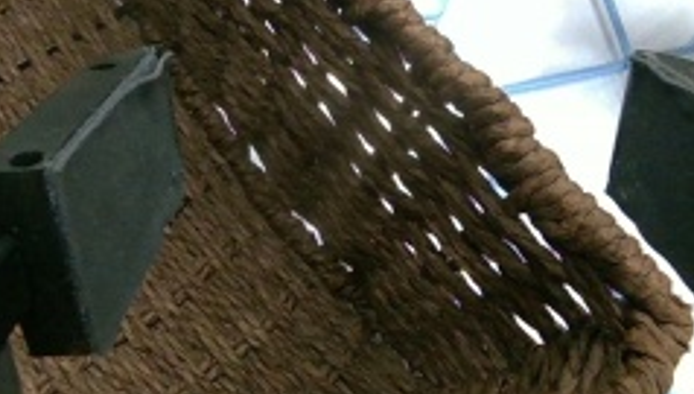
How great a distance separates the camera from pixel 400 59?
5.15 inches

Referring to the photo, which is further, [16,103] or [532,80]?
[532,80]

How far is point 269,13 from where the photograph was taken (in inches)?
6.31

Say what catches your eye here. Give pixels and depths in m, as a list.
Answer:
- basket (354, 135): 0.162 m

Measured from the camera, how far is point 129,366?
195 mm

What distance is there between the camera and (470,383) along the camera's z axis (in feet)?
0.588

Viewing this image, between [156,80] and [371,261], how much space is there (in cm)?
11.3

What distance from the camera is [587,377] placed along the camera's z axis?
0.390 ft

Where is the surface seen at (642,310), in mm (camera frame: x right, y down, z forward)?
(54, 20, 114)

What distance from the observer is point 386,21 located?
128 mm

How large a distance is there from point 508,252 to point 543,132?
0.154 meters

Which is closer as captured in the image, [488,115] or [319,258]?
[488,115]

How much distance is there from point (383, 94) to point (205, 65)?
9.4cm

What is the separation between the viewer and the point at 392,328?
8.27 inches

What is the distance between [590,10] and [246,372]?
0.248 metres

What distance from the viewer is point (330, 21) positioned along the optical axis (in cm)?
14.2

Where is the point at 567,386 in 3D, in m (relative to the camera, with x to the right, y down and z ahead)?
(0.042, 0.036, 0.122)
